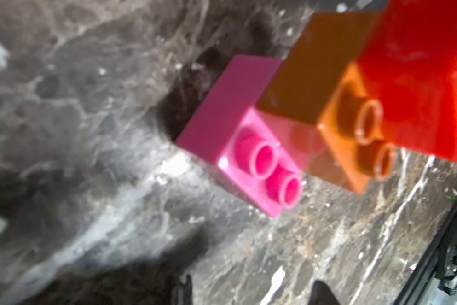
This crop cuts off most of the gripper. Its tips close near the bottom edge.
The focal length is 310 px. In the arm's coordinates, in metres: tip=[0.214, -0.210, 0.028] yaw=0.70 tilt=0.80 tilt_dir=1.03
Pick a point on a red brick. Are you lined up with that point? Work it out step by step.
Red brick: pixel (446, 43)
Where the gripper would land, going straight down: (213, 269)
Offset right in the image ≈ 0.018 m
Offset up in the image ≈ 0.070 m
Image right, in the arm's axes = (cos(yaw), sin(yaw)) = (cos(0.70), sin(0.70)) = (0.765, 0.644)
Image up, in the arm's axes = (-sin(yaw), cos(yaw)) = (-0.644, 0.765)
Move = offset right * image right + offset up * image up = 0.018 * (0.765, 0.644) + 0.070 * (-0.644, 0.765) = (-0.031, 0.065) m
Target = tip + move = (0.214, -0.210) + (-0.031, 0.065) = (0.183, -0.145) m
Distance to move = sqrt((-0.031)^2 + 0.065^2) = 0.072 m
Lined up (within 0.02 m)? 0.072 >= 0.02, so no
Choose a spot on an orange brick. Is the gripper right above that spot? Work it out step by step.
Orange brick: pixel (312, 76)
Where the gripper would land, going straight down: (213, 269)
Offset right in the image ≈ 0.007 m
Offset up in the image ≈ 0.063 m
Image right, in the arm's axes = (cos(yaw), sin(yaw)) = (cos(0.70), sin(0.70)) = (0.765, 0.644)
Image up, in the arm's axes = (-sin(yaw), cos(yaw)) = (-0.644, 0.765)
Move = offset right * image right + offset up * image up = 0.007 * (0.765, 0.644) + 0.063 * (-0.644, 0.765) = (-0.035, 0.053) m
Target = tip + move = (0.214, -0.210) + (-0.035, 0.053) = (0.179, -0.157) m
Distance to move = sqrt((-0.035)^2 + 0.053^2) = 0.064 m
Lined up (within 0.02 m)? 0.064 >= 0.02, so no
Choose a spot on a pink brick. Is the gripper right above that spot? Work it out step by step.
Pink brick: pixel (241, 120)
Where the gripper would land, going straight down: (213, 269)
Offset right in the image ≈ -0.005 m (as if seen from straight overhead; perspective puts the point's pixel right of the landing spot)
Offset up in the image ≈ 0.053 m
Image right, in the arm's axes = (cos(yaw), sin(yaw)) = (cos(0.70), sin(0.70)) = (0.765, 0.644)
Image up, in the arm's axes = (-sin(yaw), cos(yaw)) = (-0.644, 0.765)
Move = offset right * image right + offset up * image up = -0.005 * (0.765, 0.644) + 0.053 * (-0.644, 0.765) = (-0.038, 0.037) m
Target = tip + move = (0.214, -0.210) + (-0.038, 0.037) = (0.176, -0.173) m
Distance to move = sqrt((-0.038)^2 + 0.037^2) = 0.053 m
Lined up (within 0.02 m)? 0.053 >= 0.02, so no
